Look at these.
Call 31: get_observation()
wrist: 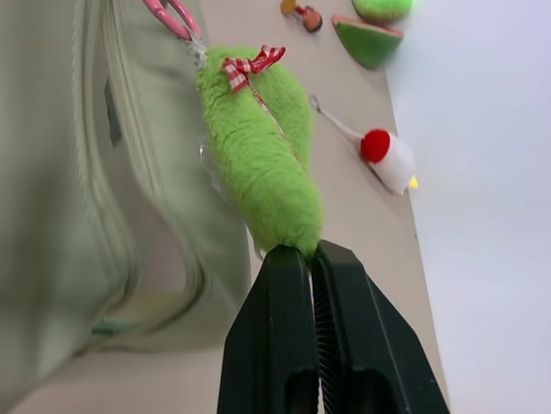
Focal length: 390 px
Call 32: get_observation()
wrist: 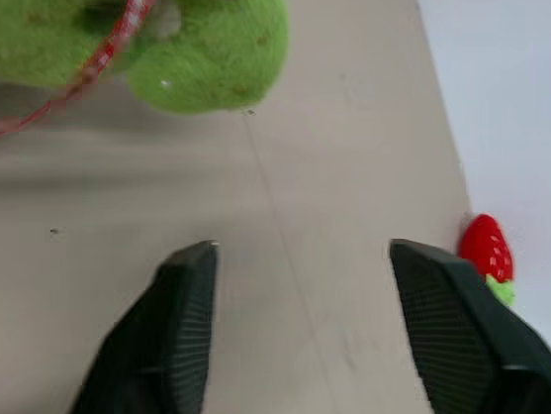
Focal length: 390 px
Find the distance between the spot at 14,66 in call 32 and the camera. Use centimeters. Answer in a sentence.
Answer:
The camera is 9.3 cm from the spot at 14,66 in call 32.
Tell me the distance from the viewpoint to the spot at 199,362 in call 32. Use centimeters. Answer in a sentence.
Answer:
It's about 7.5 cm away.
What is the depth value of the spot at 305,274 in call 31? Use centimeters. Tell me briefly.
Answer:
7.8 cm.
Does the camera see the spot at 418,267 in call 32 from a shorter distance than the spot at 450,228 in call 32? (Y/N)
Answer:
Y
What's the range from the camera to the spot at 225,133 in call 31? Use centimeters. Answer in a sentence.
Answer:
It's 10.4 cm away.
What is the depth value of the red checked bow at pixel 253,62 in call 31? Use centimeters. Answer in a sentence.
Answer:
The camera is 11.7 cm from the red checked bow at pixel 253,62 in call 31.
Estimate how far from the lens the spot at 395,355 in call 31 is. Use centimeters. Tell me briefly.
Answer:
Roughly 6.3 cm.
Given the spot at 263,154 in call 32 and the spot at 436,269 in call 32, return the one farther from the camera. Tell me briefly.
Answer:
The spot at 263,154 in call 32, by depth.
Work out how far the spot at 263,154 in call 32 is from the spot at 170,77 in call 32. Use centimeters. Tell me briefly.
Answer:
Around 12.2 cm, point to point.
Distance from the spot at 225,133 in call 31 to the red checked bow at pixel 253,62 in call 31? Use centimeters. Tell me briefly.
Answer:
Best guess: 2.8 cm.
